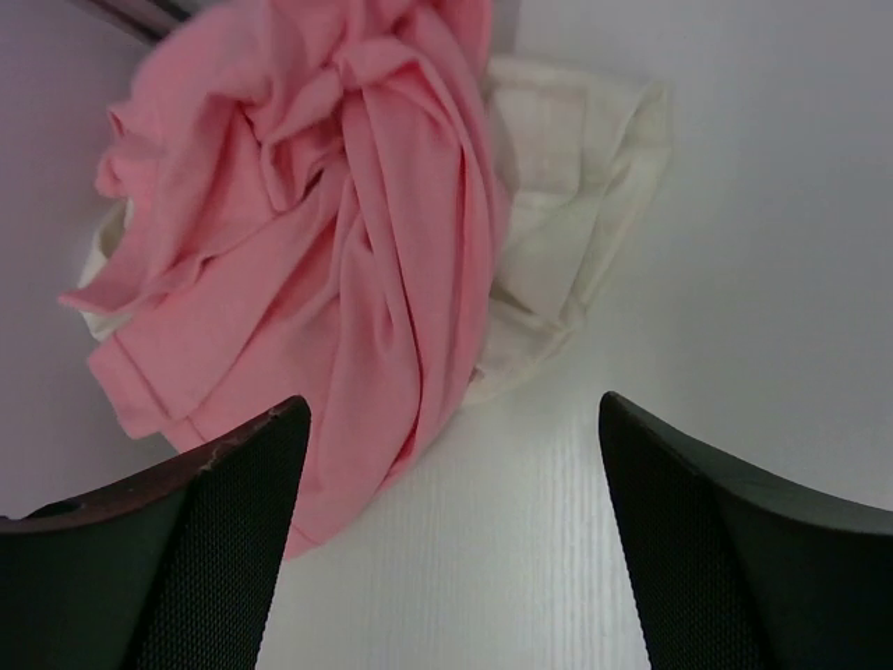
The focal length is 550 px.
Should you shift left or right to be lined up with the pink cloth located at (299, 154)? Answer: Left.
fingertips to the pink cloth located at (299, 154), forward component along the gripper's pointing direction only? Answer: About 146 mm.
